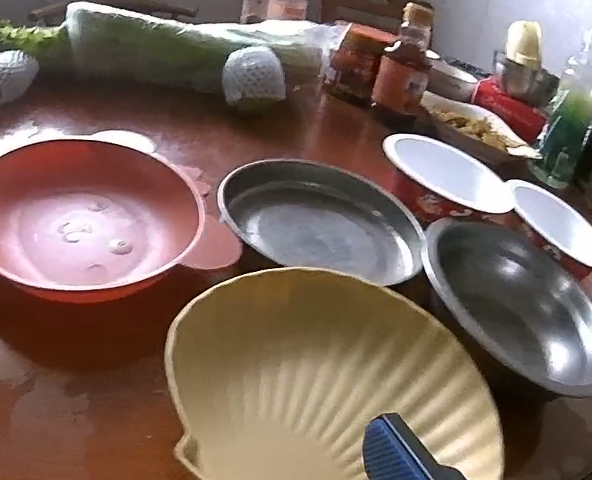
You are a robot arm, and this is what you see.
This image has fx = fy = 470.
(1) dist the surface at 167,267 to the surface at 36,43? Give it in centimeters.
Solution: 35.1 centimeters
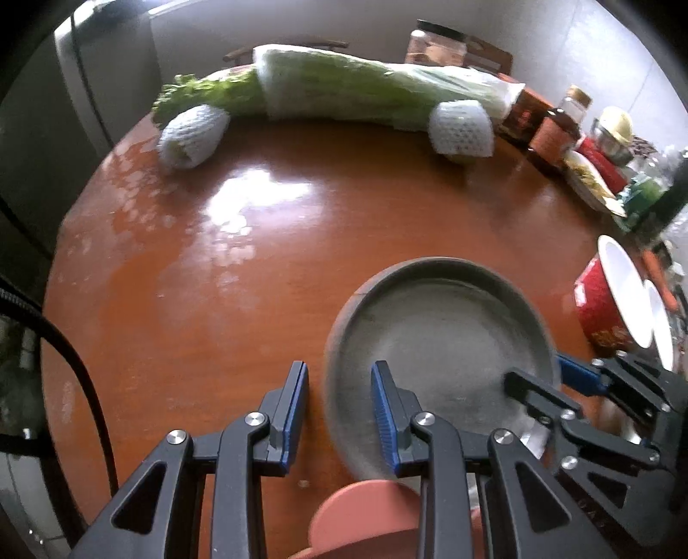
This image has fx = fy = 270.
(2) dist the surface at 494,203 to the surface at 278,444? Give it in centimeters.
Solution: 25.4 centimeters
